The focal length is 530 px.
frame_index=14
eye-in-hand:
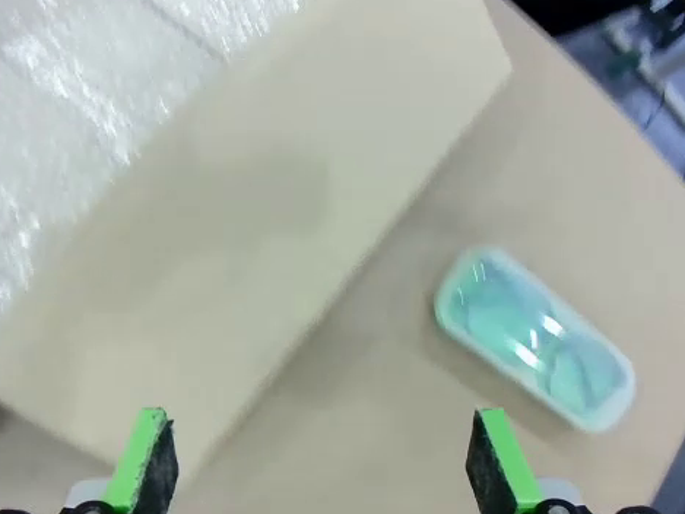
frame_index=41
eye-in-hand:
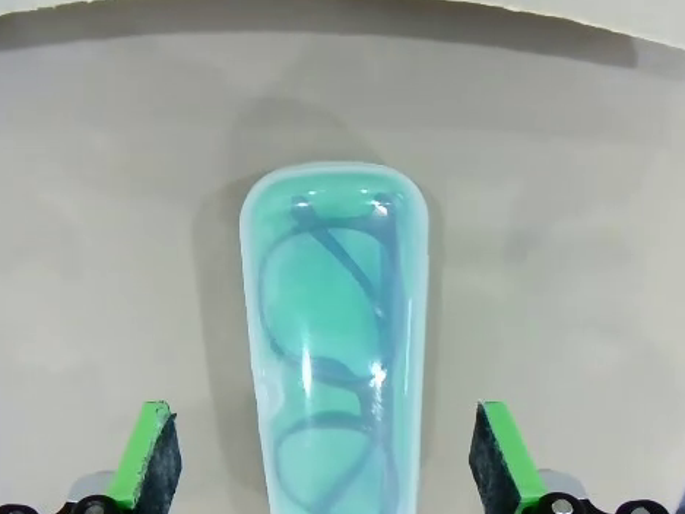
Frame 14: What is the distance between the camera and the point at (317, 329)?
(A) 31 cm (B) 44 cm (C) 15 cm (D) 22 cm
A

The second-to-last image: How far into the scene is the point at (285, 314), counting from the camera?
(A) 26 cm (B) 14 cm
A

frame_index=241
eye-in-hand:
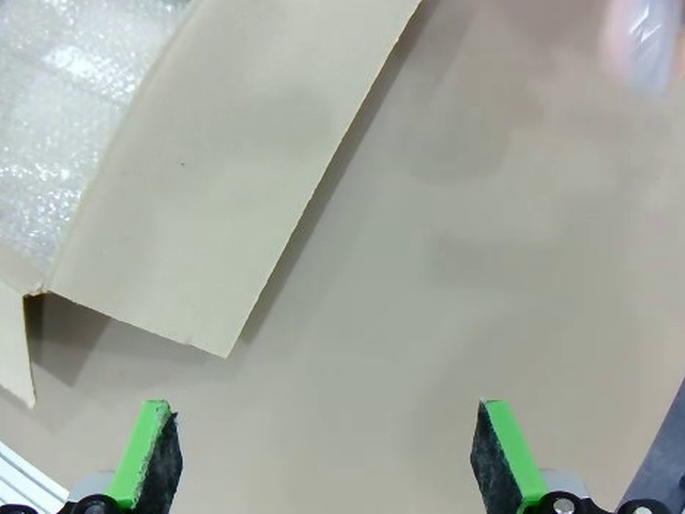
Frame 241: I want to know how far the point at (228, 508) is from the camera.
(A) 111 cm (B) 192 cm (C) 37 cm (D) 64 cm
C

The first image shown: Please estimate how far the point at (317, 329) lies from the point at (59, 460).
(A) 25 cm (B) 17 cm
B

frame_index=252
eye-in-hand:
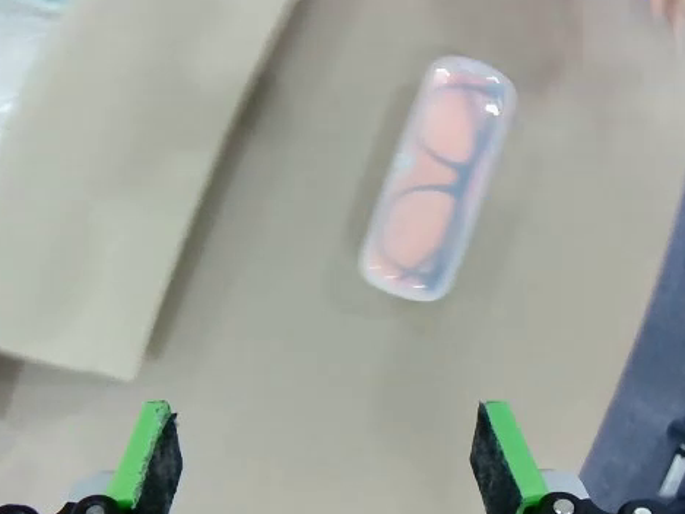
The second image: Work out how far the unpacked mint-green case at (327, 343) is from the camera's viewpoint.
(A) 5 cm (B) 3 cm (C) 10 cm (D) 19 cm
D

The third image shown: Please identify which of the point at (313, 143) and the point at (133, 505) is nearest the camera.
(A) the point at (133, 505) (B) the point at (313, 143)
A

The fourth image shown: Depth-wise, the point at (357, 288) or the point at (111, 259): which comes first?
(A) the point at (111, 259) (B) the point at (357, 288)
A

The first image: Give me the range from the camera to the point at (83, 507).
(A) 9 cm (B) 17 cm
A

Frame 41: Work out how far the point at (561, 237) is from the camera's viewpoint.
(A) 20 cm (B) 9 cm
A

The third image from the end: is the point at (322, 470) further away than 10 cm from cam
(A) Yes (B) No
A

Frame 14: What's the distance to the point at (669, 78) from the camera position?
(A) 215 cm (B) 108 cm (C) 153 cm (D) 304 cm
C

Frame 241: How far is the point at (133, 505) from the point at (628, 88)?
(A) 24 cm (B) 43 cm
B

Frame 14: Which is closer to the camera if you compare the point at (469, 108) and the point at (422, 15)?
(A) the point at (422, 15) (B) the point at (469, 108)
A

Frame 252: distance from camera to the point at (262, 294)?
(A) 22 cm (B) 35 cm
B

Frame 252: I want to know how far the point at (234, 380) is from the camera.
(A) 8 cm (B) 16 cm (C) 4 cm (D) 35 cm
D

